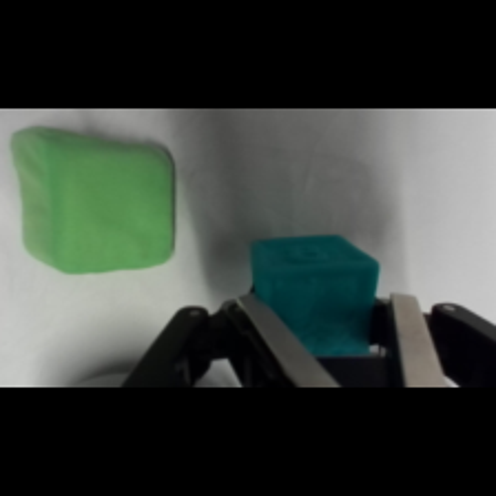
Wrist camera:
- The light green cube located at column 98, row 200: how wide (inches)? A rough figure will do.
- roughly 3 in
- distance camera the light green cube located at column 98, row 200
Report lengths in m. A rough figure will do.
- roughly 0.14 m
